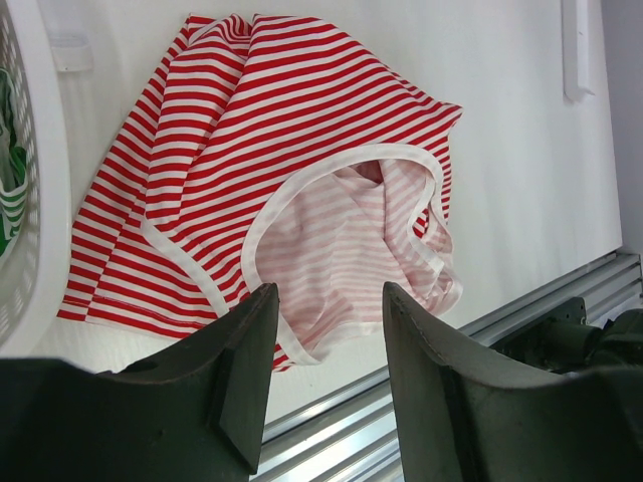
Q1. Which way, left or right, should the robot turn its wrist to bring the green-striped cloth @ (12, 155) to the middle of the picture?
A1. Left

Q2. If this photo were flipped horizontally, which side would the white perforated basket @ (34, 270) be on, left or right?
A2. Right

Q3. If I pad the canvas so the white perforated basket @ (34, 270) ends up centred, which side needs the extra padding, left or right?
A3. Left

